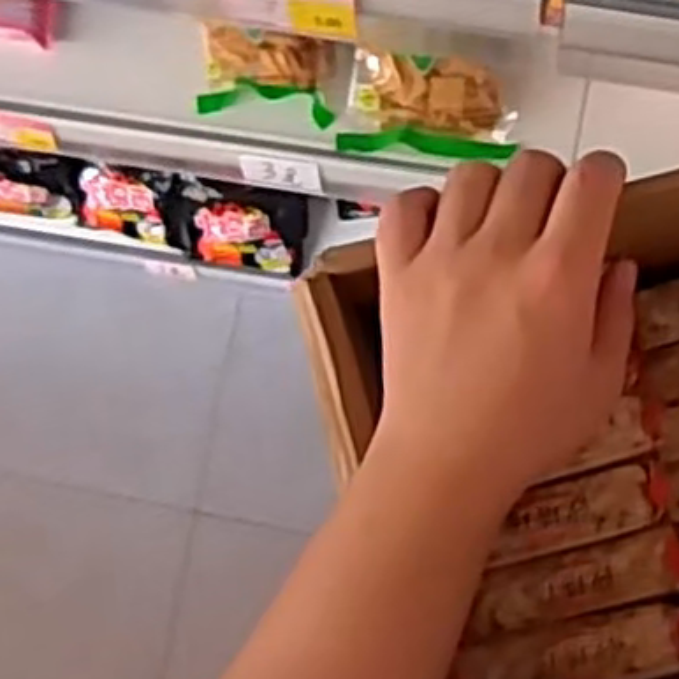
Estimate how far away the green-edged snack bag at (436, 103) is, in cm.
92.3
